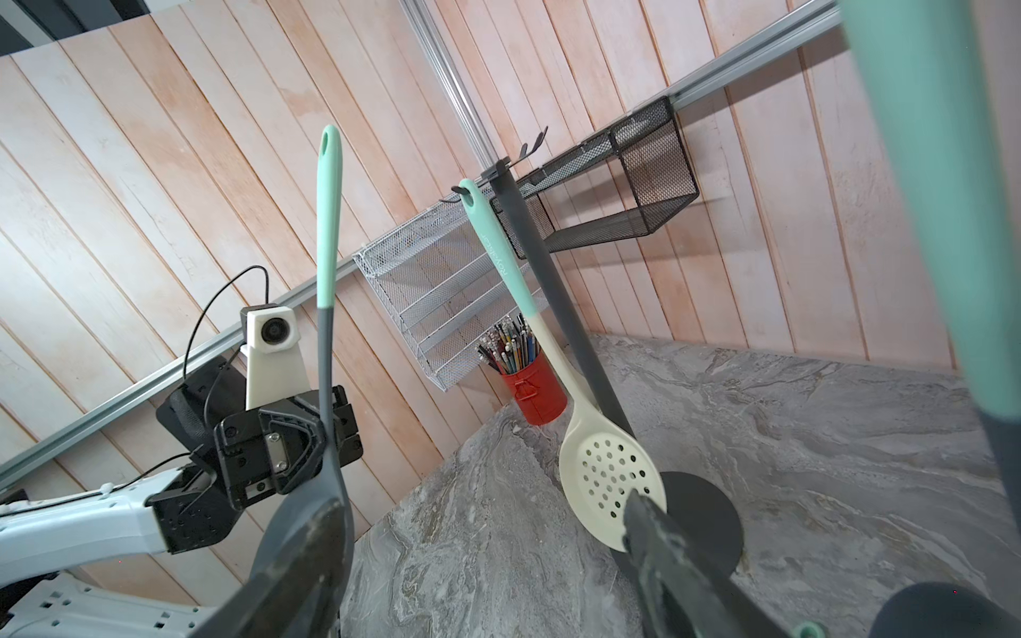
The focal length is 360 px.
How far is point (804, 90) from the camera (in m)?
0.39
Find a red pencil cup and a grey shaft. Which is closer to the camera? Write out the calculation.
Red pencil cup: at (536, 391), depth ≈ 65.4 cm
Grey shaft: at (512, 202), depth ≈ 29.1 cm
Compare the depths: 29.1 < 65.4
Closer: grey shaft
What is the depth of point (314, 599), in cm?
6.8
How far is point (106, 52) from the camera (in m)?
0.58
